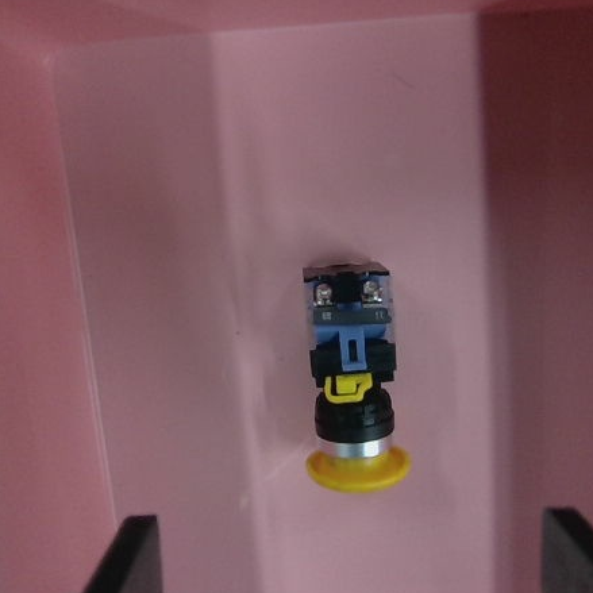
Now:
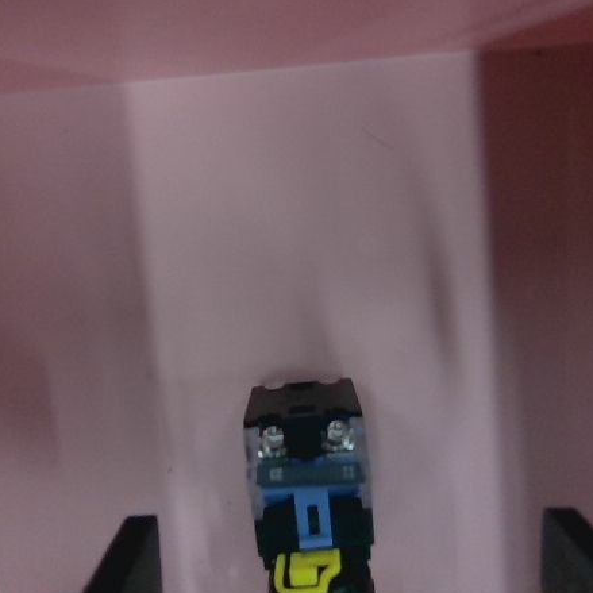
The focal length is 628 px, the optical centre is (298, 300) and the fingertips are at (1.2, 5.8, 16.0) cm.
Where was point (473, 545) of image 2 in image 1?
[467, 393]
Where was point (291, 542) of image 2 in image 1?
[336, 367]
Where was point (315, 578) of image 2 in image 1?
[354, 389]
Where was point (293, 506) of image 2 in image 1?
[338, 340]
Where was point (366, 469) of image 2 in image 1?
[391, 314]
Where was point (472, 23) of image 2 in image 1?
out of view
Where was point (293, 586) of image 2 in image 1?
[338, 394]
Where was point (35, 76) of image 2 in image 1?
[146, 27]
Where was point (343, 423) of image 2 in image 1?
[375, 283]
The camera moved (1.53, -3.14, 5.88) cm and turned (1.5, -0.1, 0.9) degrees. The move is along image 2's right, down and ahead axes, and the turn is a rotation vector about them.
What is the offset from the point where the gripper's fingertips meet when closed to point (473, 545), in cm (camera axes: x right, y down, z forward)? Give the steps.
In image 1: (467, 393)
Lens distortion: small
Without the rotation = (467, 393) rotated by (-1.5, 0.1, -0.9) degrees = (470, 407)
Disparity in y = 407 − 545 = -138 px
Pixels from centre = 407 − 300 = 107 px
Depth = (focal length × move down − pixels from centre × move ahead) / disparity = (628 × (-3.14) − 107 × 5.88) / (-138) = (-1971.92 − 629.16) / (-138) = -2601.08 / (-138) = 18.8 cm
Right of the camera = (x − centre x) × depth / focal length = (473 − 298) × 18.8 / 628 = 5.2 cm
Down from the camera = (y − centre y) × depth / focal length = (545 − 300) × 18.8 / 628 = 7.3 cm
From the fingertips = (right, down, depth) − fingertips = (5.2, 7.3, 18.8) − (1.2, 5.8, 16.0) = (4.0, 1.5, 2.8) cm
Between the fingers? no
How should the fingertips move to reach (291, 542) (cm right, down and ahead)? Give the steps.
In image 1: (336, 367)
Lens distortion: small
Without the rotation = (336, 367) rotated by (-1.5, 0.1, -0.9) degrees = (338, 383)
Disparity in y = 383 − 542 = -159 px
Pixels from centre = 383 − 300 = 83 px
Depth = (focal length × move down − pixels from centre × move ahead) / disparity = (628 × (-3.14) − 83 × 5.88) / (-159) = (-1971.92 − 488.04) / (-159) = -2459.96 / (-159) = 15.5 cm
Right of the camera = (x − centre x) × depth / focal length = (291 − 298) × 15.5 / 628 = -0.2 cm
Down from the camera = (y − centre y) × depth / focal length = (542 − 300) × 15.5 / 628 = 6.0 cm
From the fingertips = (right, down, depth) − fingertips = (-0.2, 6.0, 15.5) − (1.2, 5.8, 16.0) = (-1.4, 0.2, -0.5) cm
Between the fingers? yes
